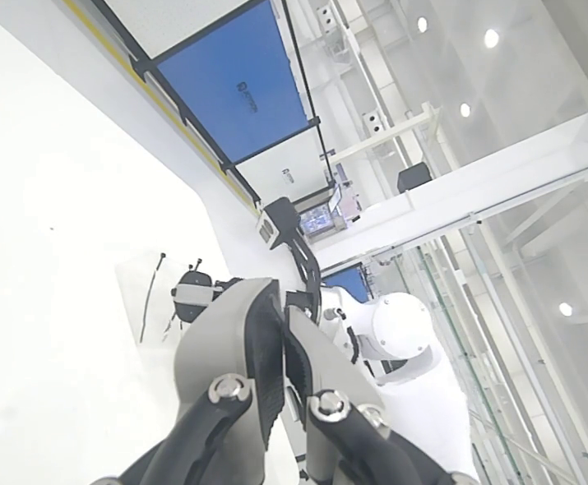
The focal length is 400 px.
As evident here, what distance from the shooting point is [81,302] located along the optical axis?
0.335m

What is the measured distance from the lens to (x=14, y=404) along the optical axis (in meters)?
0.228

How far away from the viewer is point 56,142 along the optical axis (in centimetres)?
39.1

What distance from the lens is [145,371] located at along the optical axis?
0.388 m

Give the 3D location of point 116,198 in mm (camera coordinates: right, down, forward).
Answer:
(-214, -53, 468)

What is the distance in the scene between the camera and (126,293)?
1.351 ft

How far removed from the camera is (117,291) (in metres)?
0.398

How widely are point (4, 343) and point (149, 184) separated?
1.199 ft

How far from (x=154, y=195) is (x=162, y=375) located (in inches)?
10.90

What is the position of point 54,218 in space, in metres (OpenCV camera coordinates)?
(-0.217, -0.023, 0.344)

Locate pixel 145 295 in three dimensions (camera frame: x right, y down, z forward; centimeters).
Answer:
(-17.6, 6.2, 44.7)

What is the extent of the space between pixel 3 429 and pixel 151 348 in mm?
205

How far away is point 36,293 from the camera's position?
28.8 centimetres

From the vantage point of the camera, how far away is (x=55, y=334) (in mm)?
290

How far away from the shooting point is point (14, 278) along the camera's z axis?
0.273 meters

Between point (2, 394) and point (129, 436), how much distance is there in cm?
13.1

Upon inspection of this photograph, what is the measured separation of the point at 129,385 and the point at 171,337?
0.115m
